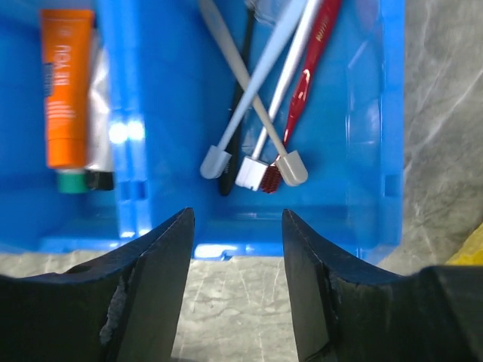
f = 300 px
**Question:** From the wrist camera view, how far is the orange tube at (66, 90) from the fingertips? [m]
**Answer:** 0.210 m

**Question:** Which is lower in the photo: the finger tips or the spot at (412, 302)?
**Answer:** the spot at (412, 302)

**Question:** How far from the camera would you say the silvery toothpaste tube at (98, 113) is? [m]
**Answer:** 0.269 m

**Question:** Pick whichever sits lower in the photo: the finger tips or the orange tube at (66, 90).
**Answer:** the finger tips

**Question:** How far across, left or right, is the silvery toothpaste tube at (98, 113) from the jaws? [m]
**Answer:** 0.131 m to the left

